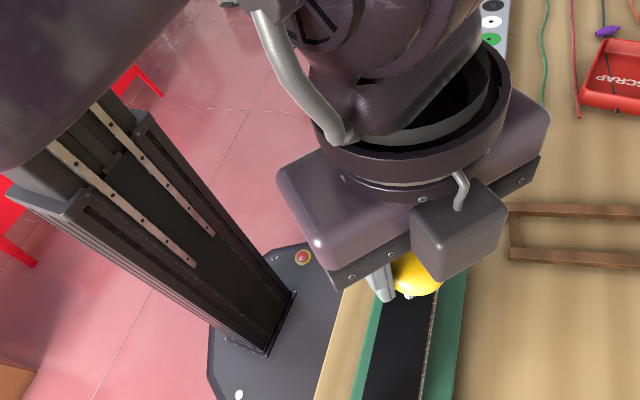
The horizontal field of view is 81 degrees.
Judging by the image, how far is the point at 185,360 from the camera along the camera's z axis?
49.15 inches

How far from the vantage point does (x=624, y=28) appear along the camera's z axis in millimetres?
541

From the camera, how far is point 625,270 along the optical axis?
36.3 centimetres

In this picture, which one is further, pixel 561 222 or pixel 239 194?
pixel 239 194

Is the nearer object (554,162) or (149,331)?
(554,162)

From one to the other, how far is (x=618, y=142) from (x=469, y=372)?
1.062ft

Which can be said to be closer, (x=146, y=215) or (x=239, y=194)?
(x=146, y=215)

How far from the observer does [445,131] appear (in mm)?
117

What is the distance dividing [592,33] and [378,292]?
56.0 cm

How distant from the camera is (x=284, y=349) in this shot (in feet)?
3.065

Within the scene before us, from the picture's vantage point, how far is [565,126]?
471mm

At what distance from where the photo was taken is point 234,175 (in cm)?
167.4

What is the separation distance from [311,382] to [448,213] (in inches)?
33.39

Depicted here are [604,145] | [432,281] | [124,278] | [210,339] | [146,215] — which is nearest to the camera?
[432,281]

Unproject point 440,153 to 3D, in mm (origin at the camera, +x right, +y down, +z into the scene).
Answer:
(36, -14, 113)

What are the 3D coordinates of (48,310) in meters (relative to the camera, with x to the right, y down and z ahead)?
(-1.068, 0.435, 1.488)

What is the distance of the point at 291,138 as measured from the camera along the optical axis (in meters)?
1.724

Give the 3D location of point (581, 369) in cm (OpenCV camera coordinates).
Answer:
(22.6, 14.7, 32.7)

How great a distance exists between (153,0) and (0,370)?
1.518m

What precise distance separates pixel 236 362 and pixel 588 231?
824 millimetres

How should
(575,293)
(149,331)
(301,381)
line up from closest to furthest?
(575,293), (301,381), (149,331)

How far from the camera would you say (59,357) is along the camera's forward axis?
1.360 m

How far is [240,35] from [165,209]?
2.085 metres
